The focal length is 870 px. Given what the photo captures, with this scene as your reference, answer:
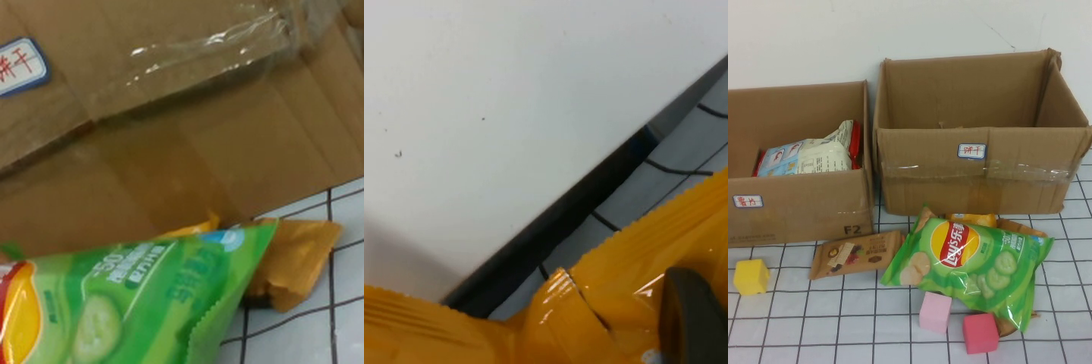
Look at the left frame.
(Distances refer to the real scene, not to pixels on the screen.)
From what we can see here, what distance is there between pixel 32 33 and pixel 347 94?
6.29 inches

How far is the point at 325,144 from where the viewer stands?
1.515 ft

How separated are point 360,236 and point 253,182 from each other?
6.8 cm

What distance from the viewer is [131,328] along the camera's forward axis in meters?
0.358

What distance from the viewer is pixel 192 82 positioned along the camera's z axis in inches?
16.66

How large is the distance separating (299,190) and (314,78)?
7.6 cm

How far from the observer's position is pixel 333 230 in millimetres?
433

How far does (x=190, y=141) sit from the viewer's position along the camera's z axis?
1.521 ft

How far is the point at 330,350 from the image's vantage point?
40.3 cm

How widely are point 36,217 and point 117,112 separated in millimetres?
100

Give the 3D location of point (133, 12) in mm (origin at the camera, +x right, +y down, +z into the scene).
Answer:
(-23, -79, 404)

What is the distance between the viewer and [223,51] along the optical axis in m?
0.410

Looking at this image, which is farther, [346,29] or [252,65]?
[346,29]

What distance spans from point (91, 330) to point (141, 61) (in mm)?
133

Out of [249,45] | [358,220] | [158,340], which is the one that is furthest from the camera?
[358,220]

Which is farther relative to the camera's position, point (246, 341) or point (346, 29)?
point (346, 29)

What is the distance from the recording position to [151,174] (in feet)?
1.575

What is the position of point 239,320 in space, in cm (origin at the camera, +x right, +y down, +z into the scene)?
(2.9, 7.1, 44.9)

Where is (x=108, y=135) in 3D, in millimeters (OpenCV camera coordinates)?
(-39, -25, 463)

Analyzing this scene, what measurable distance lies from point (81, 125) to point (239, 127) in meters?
0.083

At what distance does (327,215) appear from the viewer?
0.470m

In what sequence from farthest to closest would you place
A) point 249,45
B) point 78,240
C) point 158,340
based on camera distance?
point 78,240 → point 249,45 → point 158,340

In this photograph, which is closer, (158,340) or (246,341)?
(158,340)
